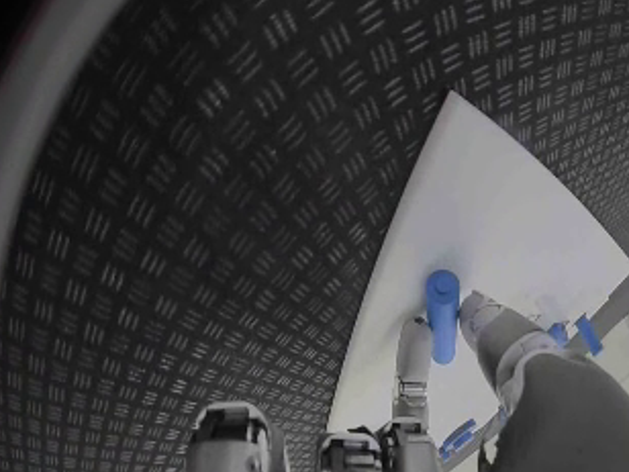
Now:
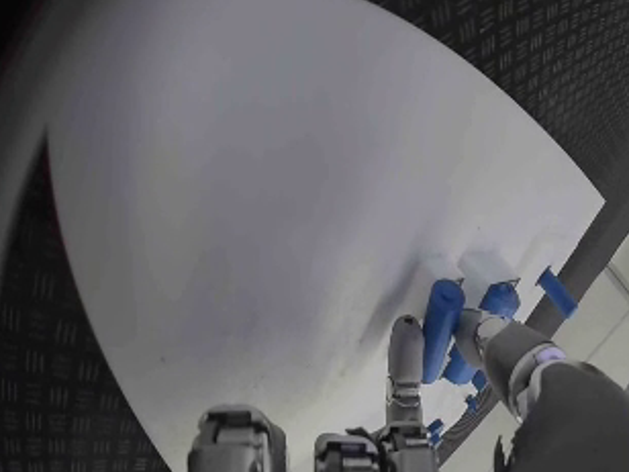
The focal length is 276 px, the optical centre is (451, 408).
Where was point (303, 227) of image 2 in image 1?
[483, 267]
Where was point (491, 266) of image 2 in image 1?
[552, 308]
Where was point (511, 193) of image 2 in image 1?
[575, 264]
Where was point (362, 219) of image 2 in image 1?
[506, 270]
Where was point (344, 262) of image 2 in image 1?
[488, 290]
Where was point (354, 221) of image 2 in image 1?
[502, 270]
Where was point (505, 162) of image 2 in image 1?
[577, 247]
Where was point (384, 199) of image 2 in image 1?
[518, 261]
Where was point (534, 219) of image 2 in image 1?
[583, 280]
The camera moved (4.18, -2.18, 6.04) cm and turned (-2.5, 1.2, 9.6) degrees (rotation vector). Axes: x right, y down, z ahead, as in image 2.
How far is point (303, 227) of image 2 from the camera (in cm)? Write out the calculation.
In image 1: (483, 267)
Lens distortion: too large to triangulate
Depth ≈ 6.0 cm
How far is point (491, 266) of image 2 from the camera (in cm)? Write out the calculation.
In image 1: (552, 308)
Lens distortion: too large to triangulate
Depth ≈ 14.3 cm
